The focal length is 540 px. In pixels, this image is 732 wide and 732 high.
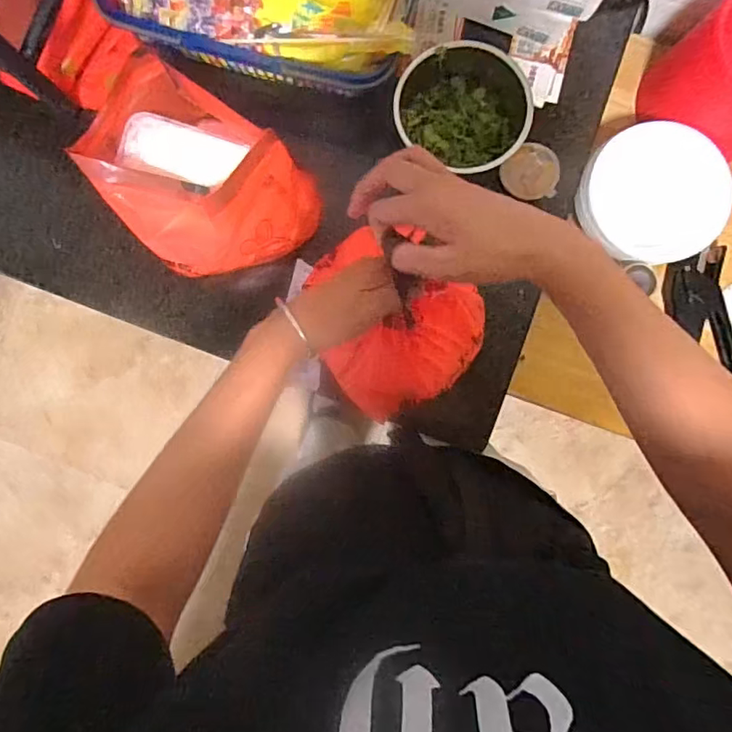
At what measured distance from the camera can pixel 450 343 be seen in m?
0.526

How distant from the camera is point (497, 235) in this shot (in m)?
0.343

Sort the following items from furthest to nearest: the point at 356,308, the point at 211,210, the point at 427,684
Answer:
the point at 211,210
the point at 356,308
the point at 427,684

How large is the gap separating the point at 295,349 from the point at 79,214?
15.98 inches

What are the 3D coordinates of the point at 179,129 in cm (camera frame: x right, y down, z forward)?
(-19.2, -24.5, 50.8)

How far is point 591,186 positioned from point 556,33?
0.611 ft

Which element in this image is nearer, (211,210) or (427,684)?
(427,684)

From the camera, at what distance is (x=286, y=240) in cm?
56.2

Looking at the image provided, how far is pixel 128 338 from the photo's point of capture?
1381mm

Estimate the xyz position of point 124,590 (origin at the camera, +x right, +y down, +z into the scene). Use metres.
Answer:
(-0.154, 0.137, 0.339)

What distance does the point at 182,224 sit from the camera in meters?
0.514

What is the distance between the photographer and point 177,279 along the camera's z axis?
1.970 ft

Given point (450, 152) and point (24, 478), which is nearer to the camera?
point (450, 152)

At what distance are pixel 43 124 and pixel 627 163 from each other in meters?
0.684

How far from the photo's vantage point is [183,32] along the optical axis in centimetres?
52.9

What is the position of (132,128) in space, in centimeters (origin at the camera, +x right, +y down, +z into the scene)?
(-24.1, -24.7, 50.4)

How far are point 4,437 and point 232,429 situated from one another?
125.6 centimetres

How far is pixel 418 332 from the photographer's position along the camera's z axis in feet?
1.587

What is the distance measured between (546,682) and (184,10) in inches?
25.62

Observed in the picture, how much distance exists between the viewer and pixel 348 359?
1.687ft

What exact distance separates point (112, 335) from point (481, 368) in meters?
1.116

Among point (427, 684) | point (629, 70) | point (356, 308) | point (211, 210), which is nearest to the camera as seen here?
point (427, 684)

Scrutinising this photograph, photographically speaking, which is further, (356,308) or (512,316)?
(512,316)
